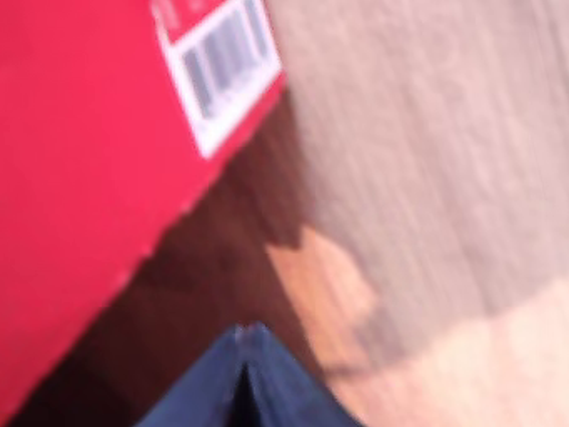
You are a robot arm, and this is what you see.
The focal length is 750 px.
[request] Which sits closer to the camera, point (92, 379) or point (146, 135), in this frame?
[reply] point (146, 135)
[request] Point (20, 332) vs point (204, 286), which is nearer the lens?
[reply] point (20, 332)
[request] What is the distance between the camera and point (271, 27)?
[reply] ~15.9 cm
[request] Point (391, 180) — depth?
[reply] ~16.7 cm
